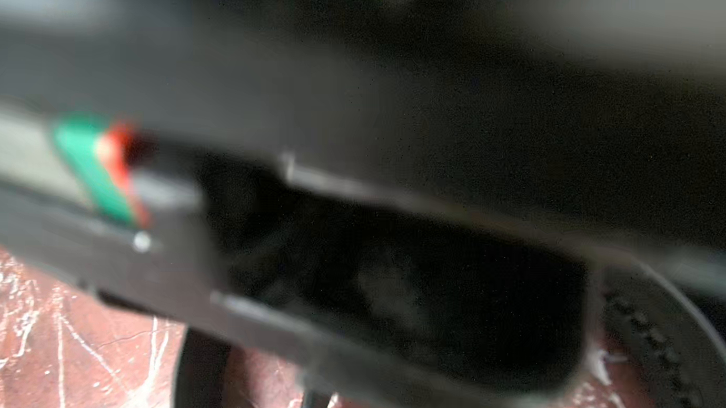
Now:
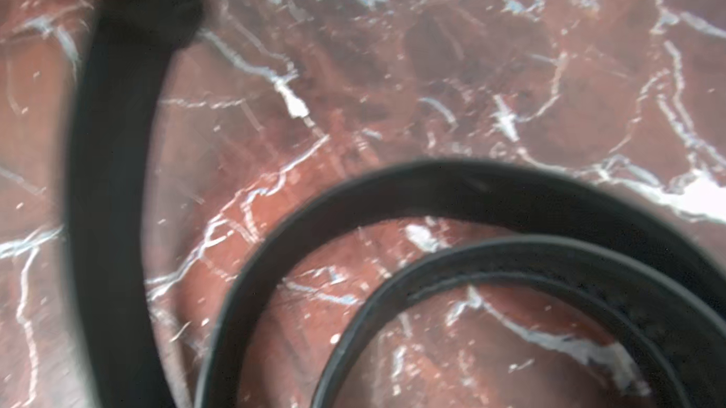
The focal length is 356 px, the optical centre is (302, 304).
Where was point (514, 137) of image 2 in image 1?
[603, 380]
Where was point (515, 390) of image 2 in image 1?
out of view
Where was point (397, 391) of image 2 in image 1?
out of view
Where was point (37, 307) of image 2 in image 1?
out of view
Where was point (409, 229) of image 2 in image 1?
out of view
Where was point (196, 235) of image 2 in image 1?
out of view
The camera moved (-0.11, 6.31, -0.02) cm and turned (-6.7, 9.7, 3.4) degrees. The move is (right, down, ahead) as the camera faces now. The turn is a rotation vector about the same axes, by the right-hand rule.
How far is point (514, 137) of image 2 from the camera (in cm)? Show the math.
Same point in image 1: (603, 380)
Lens distortion: small, but non-square pixels can throw off triangulation
Depth ≈ 13.6 cm
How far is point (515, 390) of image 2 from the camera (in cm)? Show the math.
Same point in image 1: out of view, so can't triangulate
Depth ≈ 11.9 cm
